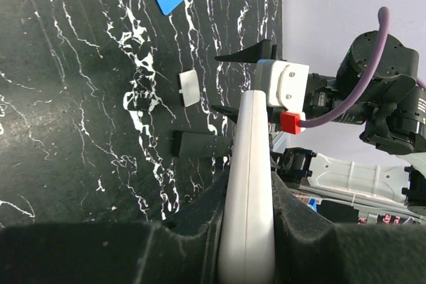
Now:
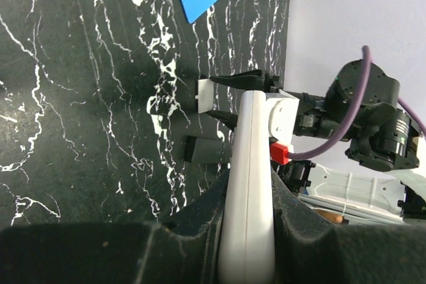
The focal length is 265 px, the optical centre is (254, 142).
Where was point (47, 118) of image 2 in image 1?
[8, 119]
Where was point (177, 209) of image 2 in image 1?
[169, 205]
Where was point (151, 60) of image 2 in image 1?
[123, 54]
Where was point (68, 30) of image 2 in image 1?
[23, 27]
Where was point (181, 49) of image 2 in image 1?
[158, 43]
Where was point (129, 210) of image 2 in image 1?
[114, 207]
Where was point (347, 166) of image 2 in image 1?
[352, 154]
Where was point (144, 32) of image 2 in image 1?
[112, 26]
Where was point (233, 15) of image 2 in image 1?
[216, 4]
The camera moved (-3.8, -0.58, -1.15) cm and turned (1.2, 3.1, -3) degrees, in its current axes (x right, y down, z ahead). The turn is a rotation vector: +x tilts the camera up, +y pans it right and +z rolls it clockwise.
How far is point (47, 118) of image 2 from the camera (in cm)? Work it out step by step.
Match in image 1: (8, 119)
Lens distortion: small
Corrected for the turn = (8, 119) rotated by (-1.2, -3.1, 3) degrees = (-18, 110)
Disparity in x = -18 - 47 = -65 px
Pixels from centre = -18 - 254 = -272 px
Depth = (focal length · move right - pixels from centre · move ahead) / disparity = (265 · (-3.8) - (-272) · (-1.15)) / (-65) = (-1007 - 312.8) / (-65) = -1319.8 / (-65) = 20.3 cm
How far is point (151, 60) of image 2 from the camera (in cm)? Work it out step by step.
Match in image 1: (123, 54)
Lens distortion: small
Corrected for the turn = (123, 54) rotated by (-1.2, -3.1, 3) degrees = (110, 50)
Disparity in x = 110 - 151 = -41 px
Pixels from centre = 110 - 254 = -144 px
Depth = (focal length · move right - pixels from centre · move ahead) / disparity = (265 · (-3.8) - (-144) · (-1.15)) / (-41) = (-1007 - 165.6) / (-41) = -1172.6 / (-41) = 28.6 cm
